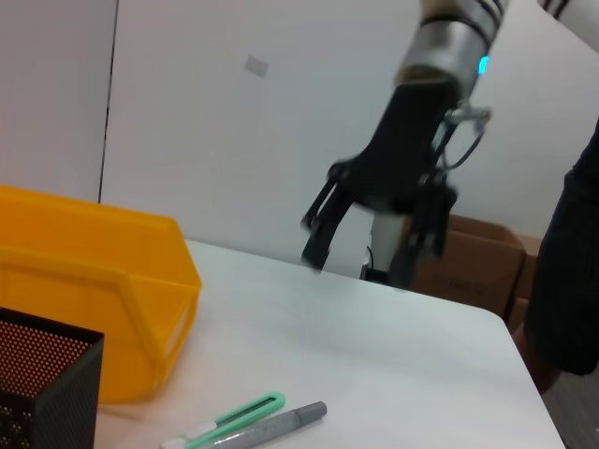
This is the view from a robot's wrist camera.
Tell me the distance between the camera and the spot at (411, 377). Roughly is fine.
0.6 m.

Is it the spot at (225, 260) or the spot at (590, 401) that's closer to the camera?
The spot at (225, 260).

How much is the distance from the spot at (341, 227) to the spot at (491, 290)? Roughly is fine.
1.9 m.

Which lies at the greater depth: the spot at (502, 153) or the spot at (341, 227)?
The spot at (502, 153).

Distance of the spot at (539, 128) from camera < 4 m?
Yes.

